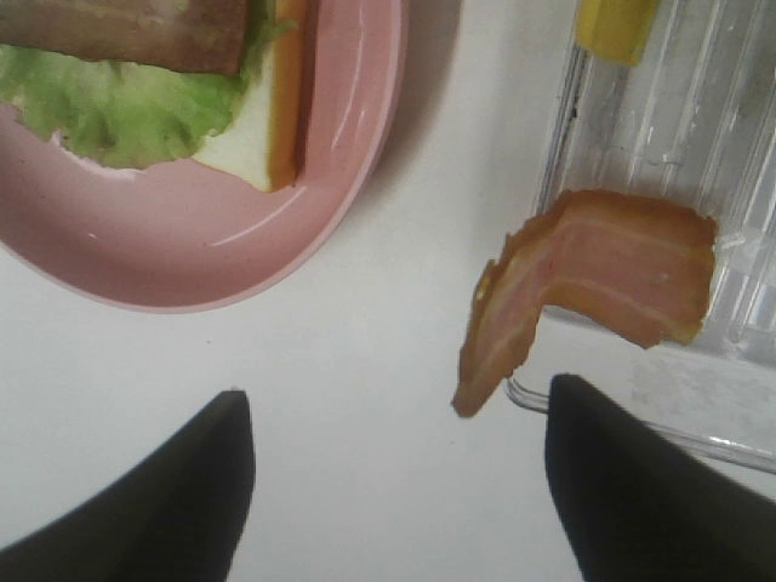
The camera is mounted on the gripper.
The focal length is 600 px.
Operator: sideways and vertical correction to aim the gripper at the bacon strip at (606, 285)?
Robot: 6.4 cm to the right, 0.7 cm up
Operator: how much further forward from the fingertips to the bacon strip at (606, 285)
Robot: 7.6 cm
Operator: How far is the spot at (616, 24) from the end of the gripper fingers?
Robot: 12.6 cm
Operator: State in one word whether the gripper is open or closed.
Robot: Open
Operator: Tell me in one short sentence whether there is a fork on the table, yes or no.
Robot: No, there is no fork in view.
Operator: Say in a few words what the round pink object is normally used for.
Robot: Serving food
